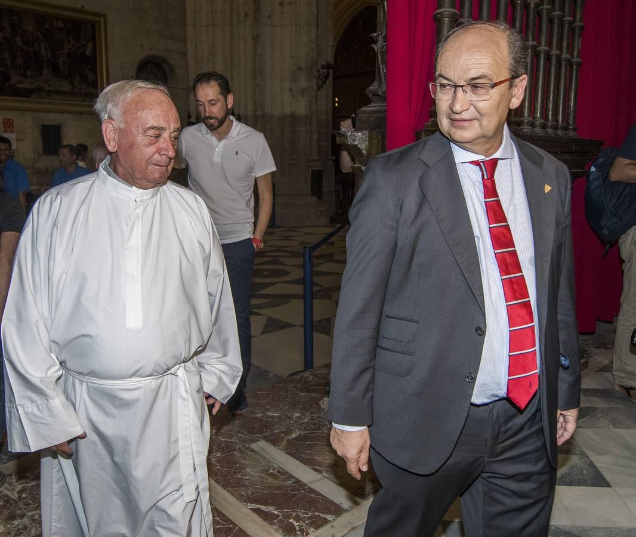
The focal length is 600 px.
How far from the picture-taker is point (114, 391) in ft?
5.96

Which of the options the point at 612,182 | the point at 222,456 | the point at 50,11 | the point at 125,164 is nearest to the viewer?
the point at 125,164

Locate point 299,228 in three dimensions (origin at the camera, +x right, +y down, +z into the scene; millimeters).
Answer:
(-402, -861, 12852)

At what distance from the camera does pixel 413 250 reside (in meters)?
1.50

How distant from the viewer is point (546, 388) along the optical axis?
1595mm

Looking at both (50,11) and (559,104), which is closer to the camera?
(559,104)

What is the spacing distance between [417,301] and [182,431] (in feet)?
2.97

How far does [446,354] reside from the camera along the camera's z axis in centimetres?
149

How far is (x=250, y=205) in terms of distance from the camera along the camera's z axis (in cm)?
367

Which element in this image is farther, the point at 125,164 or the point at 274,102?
the point at 274,102

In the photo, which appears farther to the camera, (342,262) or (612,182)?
(342,262)

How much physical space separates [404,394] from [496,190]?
1.91ft

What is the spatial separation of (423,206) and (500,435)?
63cm

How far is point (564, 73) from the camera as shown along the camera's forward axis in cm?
392

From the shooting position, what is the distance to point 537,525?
64.3 inches

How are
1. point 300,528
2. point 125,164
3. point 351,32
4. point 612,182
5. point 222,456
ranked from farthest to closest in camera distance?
point 351,32 > point 612,182 > point 222,456 > point 300,528 > point 125,164

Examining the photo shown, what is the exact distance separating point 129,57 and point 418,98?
36.6ft

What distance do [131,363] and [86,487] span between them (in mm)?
418

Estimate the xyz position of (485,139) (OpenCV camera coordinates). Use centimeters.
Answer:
(43, -33, 154)

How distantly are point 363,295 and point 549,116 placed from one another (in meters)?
2.88

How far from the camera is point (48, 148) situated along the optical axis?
11.9m

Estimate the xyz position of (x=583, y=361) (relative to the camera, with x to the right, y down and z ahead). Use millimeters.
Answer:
(1965, 686, 4445)

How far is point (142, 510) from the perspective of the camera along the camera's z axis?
183cm
